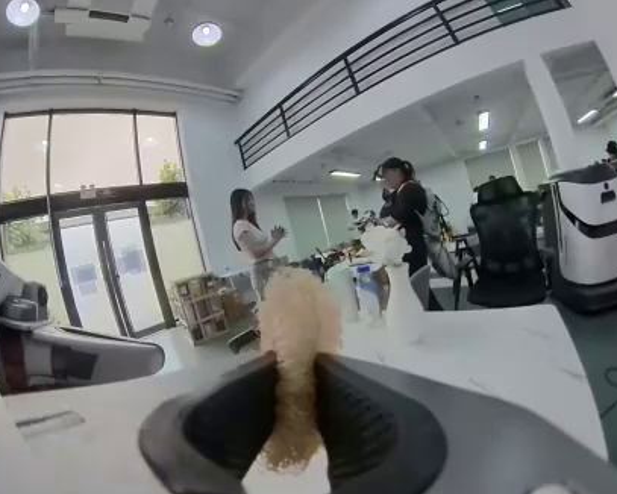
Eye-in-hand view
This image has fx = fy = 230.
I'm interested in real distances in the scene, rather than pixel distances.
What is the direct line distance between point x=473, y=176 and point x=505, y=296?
It's about 4.71 m.
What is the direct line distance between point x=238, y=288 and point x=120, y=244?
It's about 2.21 m.
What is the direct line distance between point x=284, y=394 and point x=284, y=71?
It's about 5.03 m.
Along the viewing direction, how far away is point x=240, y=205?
Its depth is about 1.85 m.
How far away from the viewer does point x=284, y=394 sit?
I'd say 0.10 m.
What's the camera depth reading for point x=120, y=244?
It's roughly 3.20 m from the lens.
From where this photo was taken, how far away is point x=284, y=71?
3.73 m from the camera.
